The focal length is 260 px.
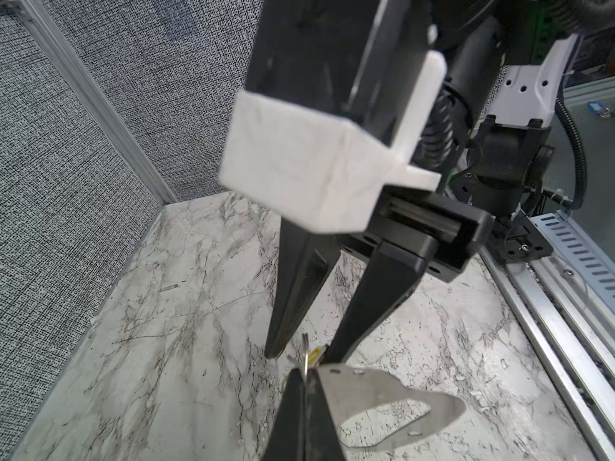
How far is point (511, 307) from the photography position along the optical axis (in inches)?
13.40

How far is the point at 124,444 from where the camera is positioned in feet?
1.08

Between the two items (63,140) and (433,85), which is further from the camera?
(63,140)

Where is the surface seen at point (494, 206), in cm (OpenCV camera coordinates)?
(28.5, -3.4, 40.3)

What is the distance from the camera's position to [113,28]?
0.53 metres

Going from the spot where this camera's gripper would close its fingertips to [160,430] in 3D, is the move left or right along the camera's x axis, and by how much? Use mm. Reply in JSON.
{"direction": "left", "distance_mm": 192}

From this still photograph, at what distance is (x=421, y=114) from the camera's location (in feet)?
0.22

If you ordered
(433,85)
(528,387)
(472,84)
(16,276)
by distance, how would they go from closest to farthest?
1. (433,85)
2. (472,84)
3. (528,387)
4. (16,276)

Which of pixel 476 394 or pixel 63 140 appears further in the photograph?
pixel 63 140

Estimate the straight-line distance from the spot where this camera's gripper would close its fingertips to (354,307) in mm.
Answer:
40

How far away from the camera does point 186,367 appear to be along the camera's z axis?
382 millimetres

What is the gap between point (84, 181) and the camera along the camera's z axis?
569 mm

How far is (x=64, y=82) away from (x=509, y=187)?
87.7cm

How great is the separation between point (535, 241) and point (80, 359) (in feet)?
2.49

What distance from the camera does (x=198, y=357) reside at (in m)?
0.39

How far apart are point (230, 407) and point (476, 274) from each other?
14.97 inches

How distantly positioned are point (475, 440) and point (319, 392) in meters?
0.28

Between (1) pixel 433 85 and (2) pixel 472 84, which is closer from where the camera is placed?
(1) pixel 433 85

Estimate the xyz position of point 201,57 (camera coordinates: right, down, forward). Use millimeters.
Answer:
(-231, -352, 565)

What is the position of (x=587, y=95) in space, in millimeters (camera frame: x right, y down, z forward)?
(624, -283, 597)

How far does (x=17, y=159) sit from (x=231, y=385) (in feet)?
1.79

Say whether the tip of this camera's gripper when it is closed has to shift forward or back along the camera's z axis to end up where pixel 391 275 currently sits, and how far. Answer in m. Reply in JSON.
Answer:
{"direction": "forward", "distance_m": 0.017}

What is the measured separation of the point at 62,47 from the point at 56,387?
0.63 m

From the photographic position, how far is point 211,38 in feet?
1.78

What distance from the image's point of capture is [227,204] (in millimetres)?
663

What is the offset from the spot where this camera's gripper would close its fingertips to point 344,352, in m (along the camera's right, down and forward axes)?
(0.020, 0.000, 0.026)

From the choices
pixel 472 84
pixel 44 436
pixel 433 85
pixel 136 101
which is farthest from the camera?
pixel 136 101
